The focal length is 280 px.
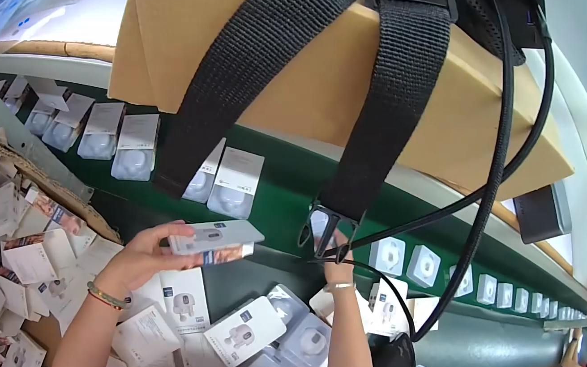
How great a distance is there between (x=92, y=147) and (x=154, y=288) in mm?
374

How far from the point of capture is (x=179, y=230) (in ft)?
1.237

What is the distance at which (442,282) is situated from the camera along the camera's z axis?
668mm

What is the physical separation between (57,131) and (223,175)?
0.450 metres

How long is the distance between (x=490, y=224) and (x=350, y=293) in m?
0.262

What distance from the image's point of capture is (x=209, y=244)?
0.367 meters

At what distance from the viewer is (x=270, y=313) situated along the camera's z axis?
1.518 feet

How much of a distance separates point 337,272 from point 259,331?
17.9cm

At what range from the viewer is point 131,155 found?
527mm

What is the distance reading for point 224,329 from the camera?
1.395 ft

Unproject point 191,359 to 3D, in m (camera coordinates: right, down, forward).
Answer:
(-0.182, 0.321, 0.402)

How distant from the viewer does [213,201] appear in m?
0.553

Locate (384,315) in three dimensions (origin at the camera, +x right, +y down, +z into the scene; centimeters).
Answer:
(21.1, 28.9, 54.5)

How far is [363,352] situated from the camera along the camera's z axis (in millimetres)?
355

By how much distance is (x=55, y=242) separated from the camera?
0.335 metres

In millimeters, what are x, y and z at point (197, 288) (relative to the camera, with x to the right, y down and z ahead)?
(-175, 192, 459)
